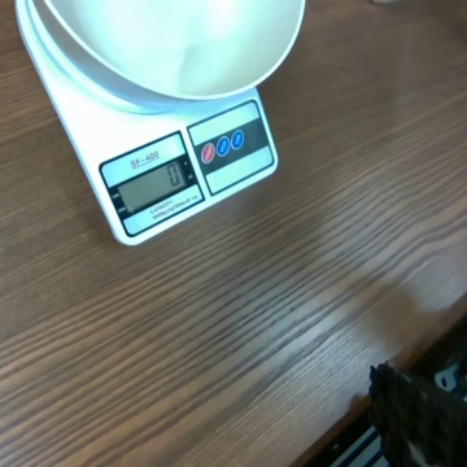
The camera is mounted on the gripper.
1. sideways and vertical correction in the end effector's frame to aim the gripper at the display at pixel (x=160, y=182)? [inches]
1 to the left / 1 down
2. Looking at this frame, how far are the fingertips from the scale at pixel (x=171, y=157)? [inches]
9
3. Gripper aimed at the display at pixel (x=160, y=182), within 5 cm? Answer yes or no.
Yes
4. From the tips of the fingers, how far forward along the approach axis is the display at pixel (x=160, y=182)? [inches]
9
